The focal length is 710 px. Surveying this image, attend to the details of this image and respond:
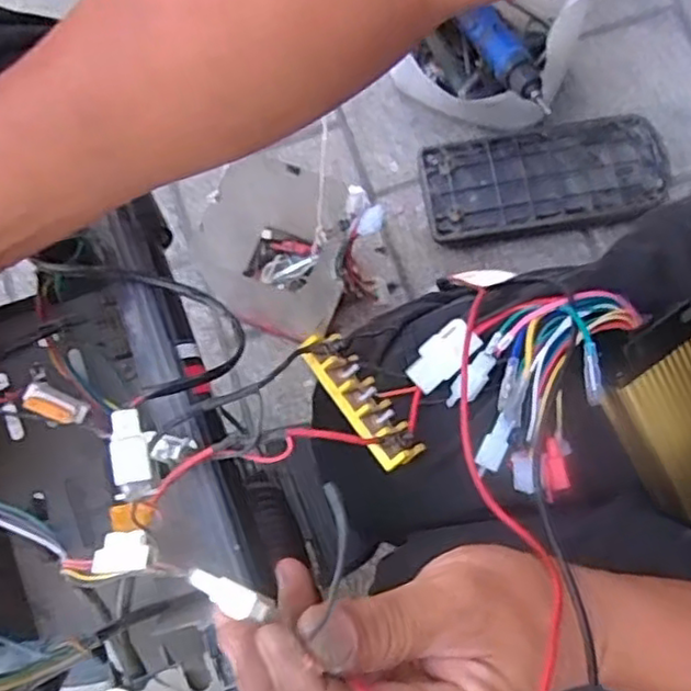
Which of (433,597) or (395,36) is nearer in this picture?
(433,597)

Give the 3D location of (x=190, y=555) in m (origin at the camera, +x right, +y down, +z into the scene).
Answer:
(-0.070, 0.096, 0.315)

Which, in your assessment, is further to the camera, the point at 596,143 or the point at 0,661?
the point at 596,143

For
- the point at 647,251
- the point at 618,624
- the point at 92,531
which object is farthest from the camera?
the point at 647,251

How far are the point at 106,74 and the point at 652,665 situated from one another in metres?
0.311

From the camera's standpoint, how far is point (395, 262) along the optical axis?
0.890 metres

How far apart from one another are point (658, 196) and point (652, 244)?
1.621 ft

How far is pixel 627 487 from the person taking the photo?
40.2 cm

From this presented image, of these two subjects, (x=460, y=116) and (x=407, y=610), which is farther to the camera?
(x=460, y=116)

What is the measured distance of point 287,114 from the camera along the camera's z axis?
30.2 centimetres

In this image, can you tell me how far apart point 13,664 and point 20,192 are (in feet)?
0.613

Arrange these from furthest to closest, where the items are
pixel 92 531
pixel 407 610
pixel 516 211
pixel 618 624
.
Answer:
pixel 516 211 → pixel 92 531 → pixel 618 624 → pixel 407 610

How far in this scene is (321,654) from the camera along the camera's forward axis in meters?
0.221

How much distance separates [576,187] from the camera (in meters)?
0.878

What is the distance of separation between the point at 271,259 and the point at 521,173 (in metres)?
0.323

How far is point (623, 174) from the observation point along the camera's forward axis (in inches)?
34.85

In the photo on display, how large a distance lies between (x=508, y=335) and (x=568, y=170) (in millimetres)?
591

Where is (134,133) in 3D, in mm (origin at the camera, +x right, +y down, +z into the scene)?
(-79, -79, 276)

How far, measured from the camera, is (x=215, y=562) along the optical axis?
31.1 cm

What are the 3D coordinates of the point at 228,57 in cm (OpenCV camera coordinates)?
(-4.2, -10.4, 27.0)

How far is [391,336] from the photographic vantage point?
424 millimetres

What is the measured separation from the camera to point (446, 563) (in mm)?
268

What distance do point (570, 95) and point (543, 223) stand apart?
0.670 ft
